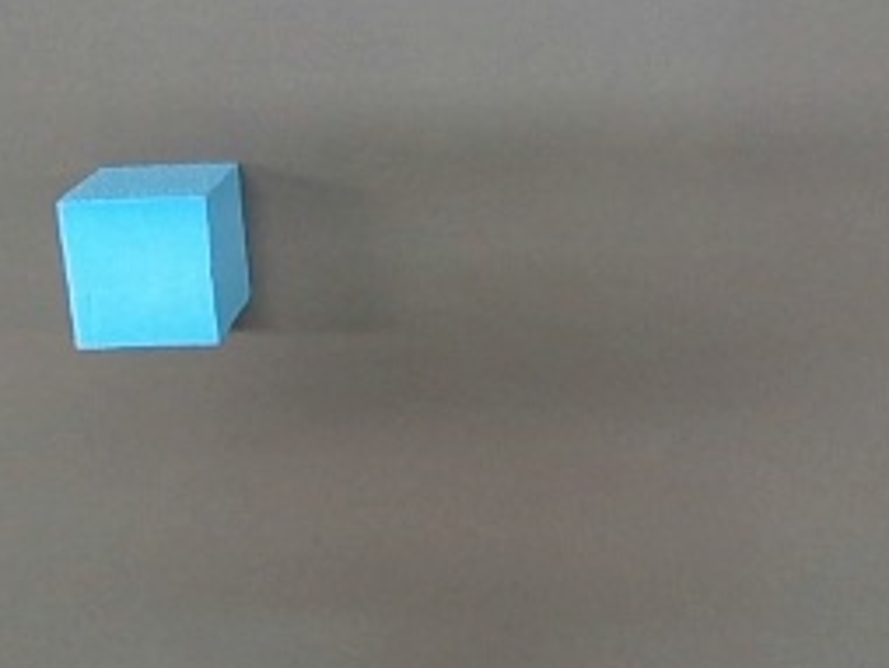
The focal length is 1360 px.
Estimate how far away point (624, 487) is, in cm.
61.6
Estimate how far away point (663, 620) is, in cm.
63.3
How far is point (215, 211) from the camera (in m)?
0.54
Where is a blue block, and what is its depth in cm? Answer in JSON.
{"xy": [159, 264], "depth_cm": 53.0}
